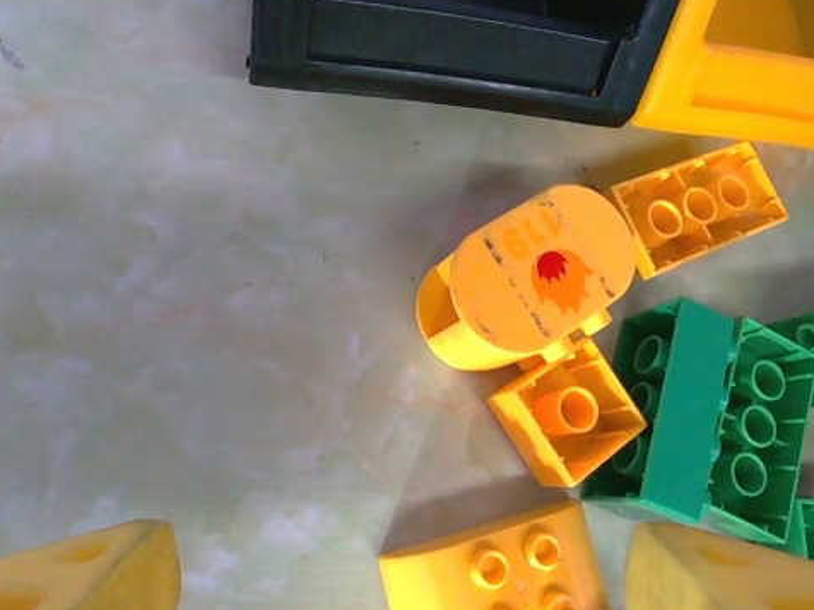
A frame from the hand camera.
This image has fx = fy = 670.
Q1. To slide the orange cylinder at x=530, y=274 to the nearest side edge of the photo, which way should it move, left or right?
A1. right

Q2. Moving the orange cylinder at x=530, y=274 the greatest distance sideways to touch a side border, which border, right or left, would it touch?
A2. left

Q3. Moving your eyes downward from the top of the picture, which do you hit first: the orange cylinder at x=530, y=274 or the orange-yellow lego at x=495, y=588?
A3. the orange cylinder

